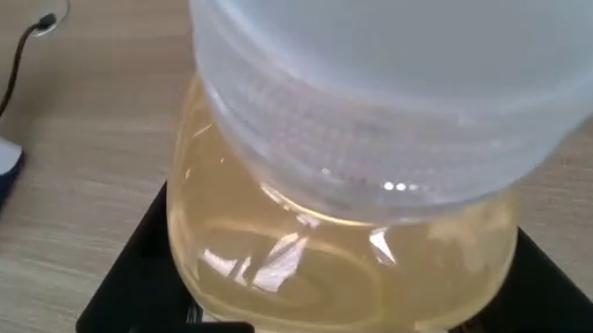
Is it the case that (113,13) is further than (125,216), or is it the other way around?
(113,13)

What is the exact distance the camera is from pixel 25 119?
348mm

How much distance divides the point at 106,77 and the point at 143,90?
5.1cm

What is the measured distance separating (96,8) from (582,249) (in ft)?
1.601

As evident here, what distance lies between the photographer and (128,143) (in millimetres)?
312

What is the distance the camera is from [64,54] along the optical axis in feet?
1.258

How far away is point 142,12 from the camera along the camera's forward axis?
0.392 metres

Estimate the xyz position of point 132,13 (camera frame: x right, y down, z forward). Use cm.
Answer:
(-17.9, -16.7, 39.5)

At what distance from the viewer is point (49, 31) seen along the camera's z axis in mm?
407

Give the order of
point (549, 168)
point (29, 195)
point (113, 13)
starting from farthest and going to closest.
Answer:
point (113, 13), point (29, 195), point (549, 168)

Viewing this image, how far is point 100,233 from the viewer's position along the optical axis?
0.276 m

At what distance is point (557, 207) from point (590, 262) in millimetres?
32

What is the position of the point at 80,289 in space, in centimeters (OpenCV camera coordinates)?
(-15.3, 8.8, 25.8)

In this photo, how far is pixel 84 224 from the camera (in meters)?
0.283

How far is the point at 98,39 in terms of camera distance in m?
0.384

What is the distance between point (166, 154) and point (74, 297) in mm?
122

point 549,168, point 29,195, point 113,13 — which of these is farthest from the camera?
point 113,13

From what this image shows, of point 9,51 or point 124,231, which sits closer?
point 124,231

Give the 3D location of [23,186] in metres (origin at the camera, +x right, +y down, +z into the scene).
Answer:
(-0.237, 0.017, 0.311)

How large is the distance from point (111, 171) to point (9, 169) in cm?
9.1

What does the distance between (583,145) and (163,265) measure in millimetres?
263

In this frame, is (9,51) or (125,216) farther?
(9,51)

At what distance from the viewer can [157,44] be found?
0.364 m
